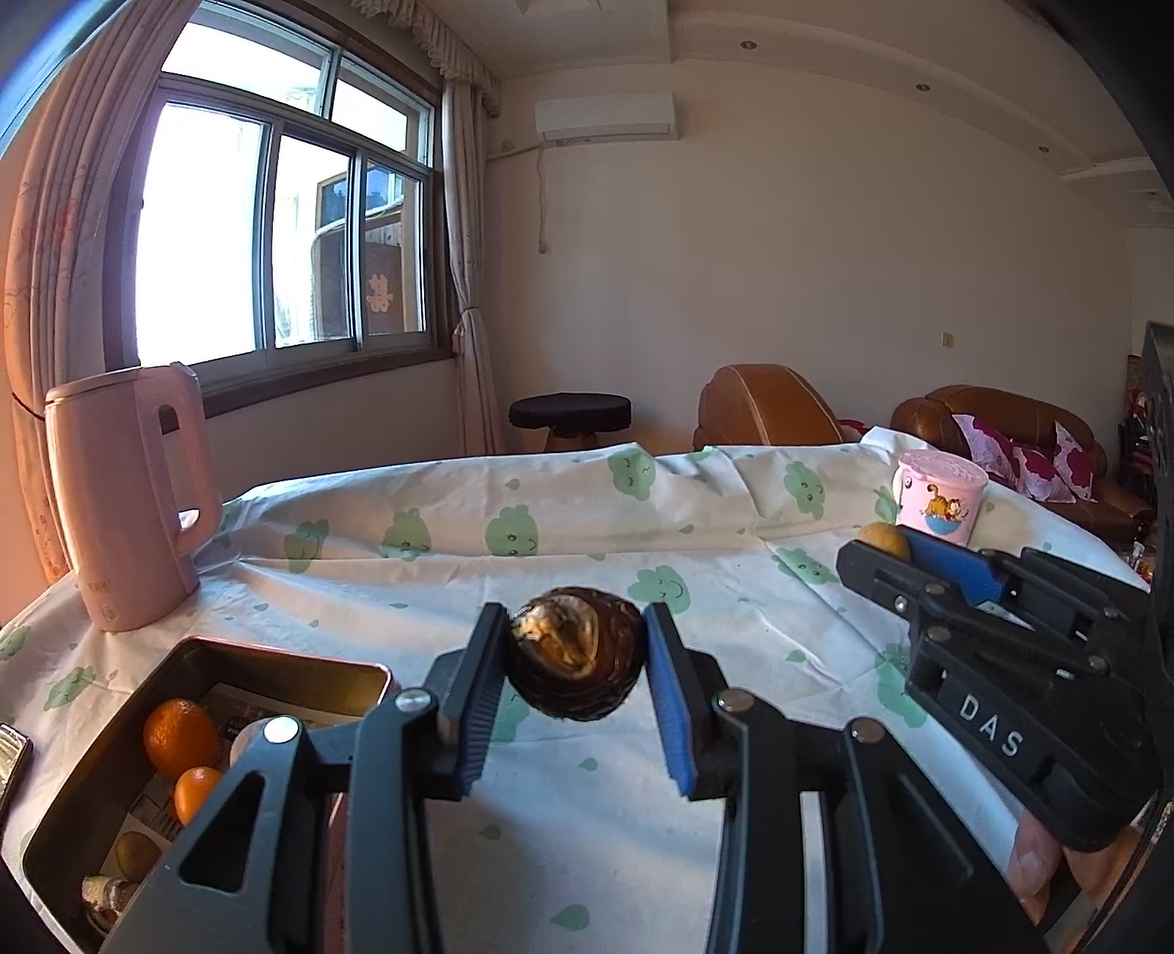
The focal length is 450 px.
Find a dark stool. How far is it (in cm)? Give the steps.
Pixel: (577, 419)
Opposite edges: (513, 425), (631, 417)
Apparent size = √((631 − 513)² + (425 − 417)²) = 118 px
Physical size ≈ 55.4 cm
Distance = focal length × physical size ÷ apparent size = 450 × 55.4 ÷ 118 = 211.3 cm
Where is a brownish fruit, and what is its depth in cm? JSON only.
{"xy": [577, 654], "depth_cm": 10.1}
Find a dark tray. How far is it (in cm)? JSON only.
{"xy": [266, 671], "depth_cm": 17.8}
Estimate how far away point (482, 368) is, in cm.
224.7
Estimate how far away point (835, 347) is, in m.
2.112
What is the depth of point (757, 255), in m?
2.034
